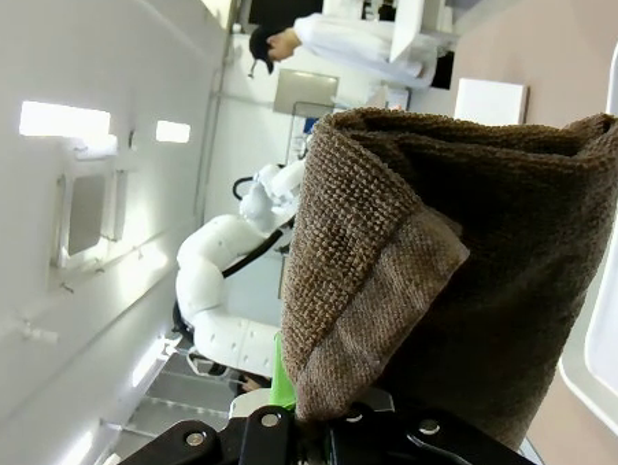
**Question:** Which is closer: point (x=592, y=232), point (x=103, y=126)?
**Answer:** Point (x=592, y=232) is closest.

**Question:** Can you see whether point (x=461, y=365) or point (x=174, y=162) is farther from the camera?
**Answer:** Looks like point (x=174, y=162).

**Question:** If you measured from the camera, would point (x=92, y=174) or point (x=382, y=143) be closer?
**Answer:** Point (x=382, y=143) is closer to the camera.

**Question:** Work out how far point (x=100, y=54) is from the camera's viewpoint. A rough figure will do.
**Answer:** Maybe 290 cm.

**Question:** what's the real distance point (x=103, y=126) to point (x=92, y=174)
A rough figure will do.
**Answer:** About 35 cm, straight-line.

